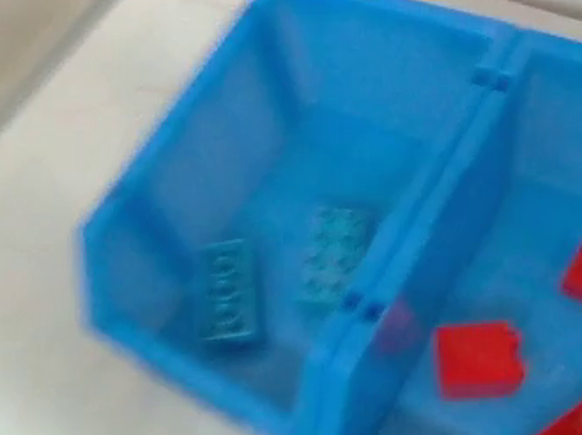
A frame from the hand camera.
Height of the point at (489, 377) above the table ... 35 mm
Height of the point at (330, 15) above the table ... 96 mm
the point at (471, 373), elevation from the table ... 35 mm
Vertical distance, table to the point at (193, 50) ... 0 mm
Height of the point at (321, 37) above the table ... 75 mm
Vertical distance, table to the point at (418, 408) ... 0 mm
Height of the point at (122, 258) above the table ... 80 mm
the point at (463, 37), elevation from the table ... 108 mm
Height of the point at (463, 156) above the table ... 110 mm
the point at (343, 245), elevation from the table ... 25 mm
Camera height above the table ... 399 mm
